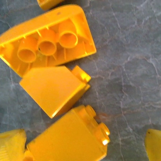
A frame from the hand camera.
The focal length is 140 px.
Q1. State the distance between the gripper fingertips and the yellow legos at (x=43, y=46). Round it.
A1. 7 cm

